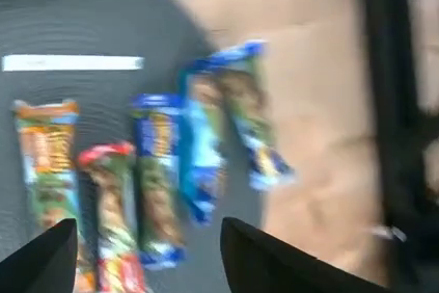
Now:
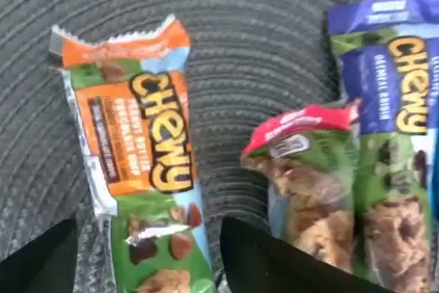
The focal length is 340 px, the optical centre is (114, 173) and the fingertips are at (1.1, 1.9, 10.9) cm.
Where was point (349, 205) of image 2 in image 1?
[125, 186]
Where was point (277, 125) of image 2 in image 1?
[94, 150]
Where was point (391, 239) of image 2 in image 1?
[151, 204]
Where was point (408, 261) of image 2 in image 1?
[160, 215]
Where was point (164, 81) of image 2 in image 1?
[62, 127]
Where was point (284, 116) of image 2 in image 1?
[100, 147]
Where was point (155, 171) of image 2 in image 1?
[51, 164]
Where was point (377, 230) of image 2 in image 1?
[146, 199]
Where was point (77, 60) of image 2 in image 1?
[25, 115]
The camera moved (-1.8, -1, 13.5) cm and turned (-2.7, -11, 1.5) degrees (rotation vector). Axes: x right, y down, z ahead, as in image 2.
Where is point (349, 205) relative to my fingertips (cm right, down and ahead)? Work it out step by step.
Same point in image 1: (125, 186)
Lens distortion: small
Corrected for the turn = (125, 186) rotated by (2.7, 11, -1.5) degrees = (192, 169)
Shift in x = 192 - 349 = -157 px
Pixels from centre = 192 - 114 = 78 px
Depth = (focal length * move right - pixels from centre * move ahead) / shift = (340 * (-1.8) - 78 * 13.5) / (-157) = (-612 - 1053) / (-157) = -1665 / (-157) = 10.6 cm
Right of the camera = (x - centre x) * depth / focal length = (349 - 114) * 10.6 / 340 = 7.3 cm
Down from the camera = (y - centre y) * depth / focal length = (205 - 173) * 10.6 / 340 = 1.0 cm
From the fingertips = (right, down, depth) - fingertips = (7.3, 1.0, 10.6) - (1.1, 1.9, 10.9) = (6.2, -0.9, -0.3) cm
Would the fingertips close on that exact spot? no
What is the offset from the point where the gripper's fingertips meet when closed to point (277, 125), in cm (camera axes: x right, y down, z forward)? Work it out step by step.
Same point in image 1: (94, 150)
Lens distortion: small
Corrected for the turn = (94, 150) rotated by (2.7, 11, -1.5) degrees = (159, 133)
Shift in x = 159 - 277 = -118 px
Pixels from centre = 159 - 114 = 45 px
Depth = (focal length * move right - pixels from centre * move ahead) / shift = (340 * (-1.8) - 45 * 13.5) / (-118) = (-612 - 607.5) / (-118) = -1219.5 / (-118) = 10.3 cm
Right of the camera = (x - centre x) * depth / focal length = (277 - 114) * 10.3 / 340 = 4.9 cm
Down from the camera = (y - centre y) * depth / focal length = (125 - 173) * 10.3 / 340 = -1.5 cm
From the fingertips = (right, down, depth) - fingertips = (4.9, -1.5, 10.3) - (1.1, 1.9, 10.9) = (3.8, -3.4, -0.6) cm
Would the fingertips close on that exact spot? no
